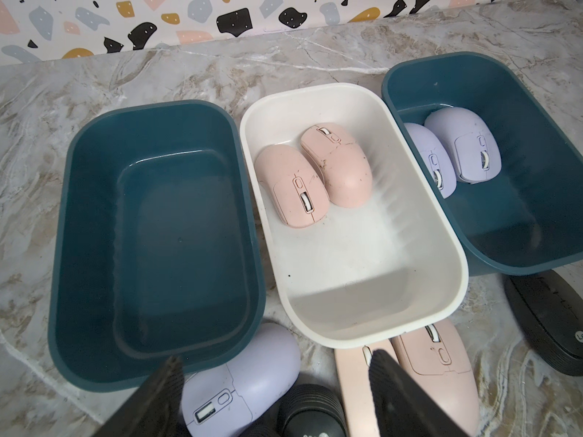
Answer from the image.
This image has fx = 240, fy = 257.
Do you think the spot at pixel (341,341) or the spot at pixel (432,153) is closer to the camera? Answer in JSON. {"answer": "spot at pixel (341,341)"}
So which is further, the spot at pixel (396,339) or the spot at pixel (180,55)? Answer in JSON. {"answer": "spot at pixel (180,55)"}
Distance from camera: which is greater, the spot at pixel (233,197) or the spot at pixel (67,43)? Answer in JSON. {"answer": "spot at pixel (67,43)"}
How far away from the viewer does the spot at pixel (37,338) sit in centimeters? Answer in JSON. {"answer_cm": 21.3}
